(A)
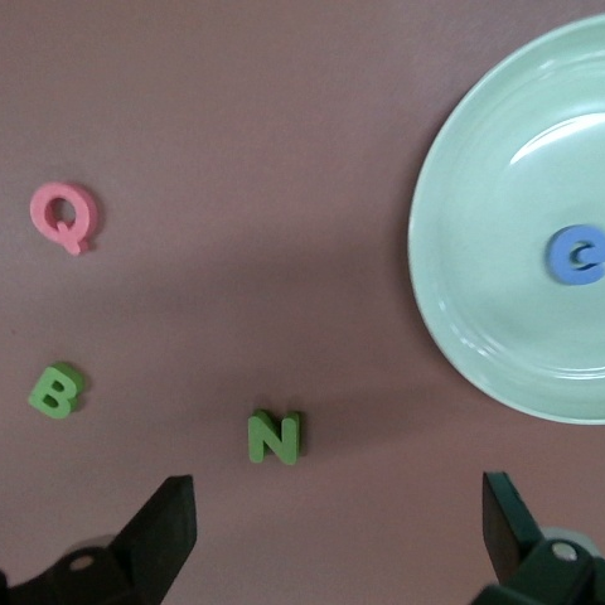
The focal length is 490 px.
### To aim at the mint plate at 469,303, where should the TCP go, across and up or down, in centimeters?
6.5 centimetres right and 4.8 centimetres up in the gripper frame.

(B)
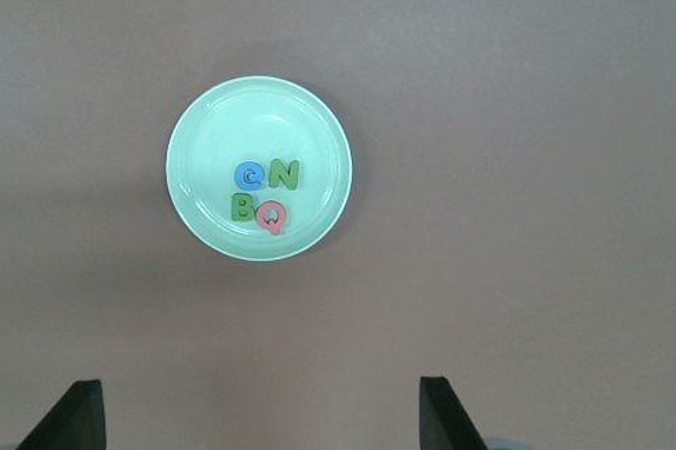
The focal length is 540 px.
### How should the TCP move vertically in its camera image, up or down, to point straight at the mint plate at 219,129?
Up.

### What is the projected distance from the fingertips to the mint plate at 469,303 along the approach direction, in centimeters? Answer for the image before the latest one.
Roughly 10.7 centimetres.

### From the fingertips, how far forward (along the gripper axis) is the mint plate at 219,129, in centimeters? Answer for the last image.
Something like 43.3 centimetres.

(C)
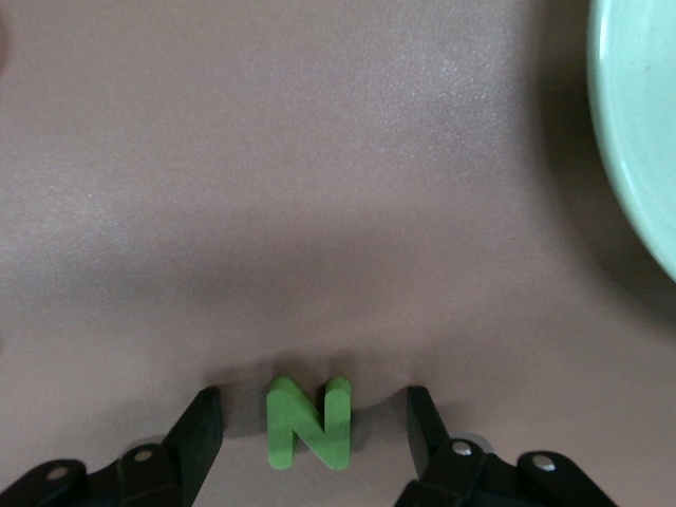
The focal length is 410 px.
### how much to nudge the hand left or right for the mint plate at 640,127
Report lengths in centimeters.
10.2 centimetres right.

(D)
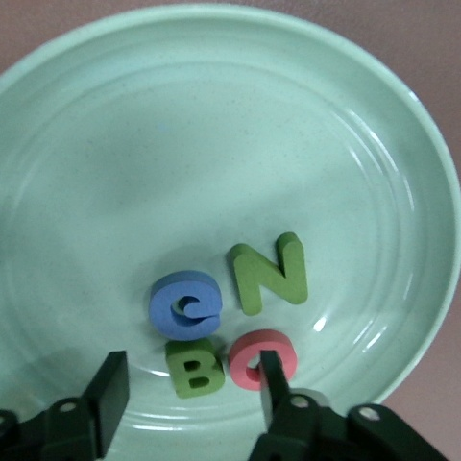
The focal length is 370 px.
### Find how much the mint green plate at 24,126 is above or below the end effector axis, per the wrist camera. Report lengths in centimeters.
About 9.8 centimetres up.

